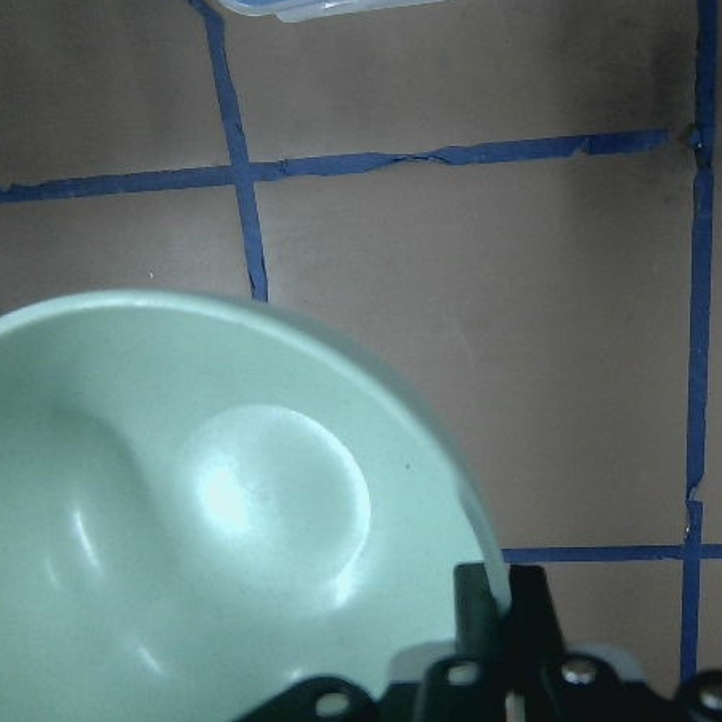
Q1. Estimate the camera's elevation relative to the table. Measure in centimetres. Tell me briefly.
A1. It's 38.7 centimeters up.

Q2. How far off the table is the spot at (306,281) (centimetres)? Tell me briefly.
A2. It's 0.0 centimeters up.

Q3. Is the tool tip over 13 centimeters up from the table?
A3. yes

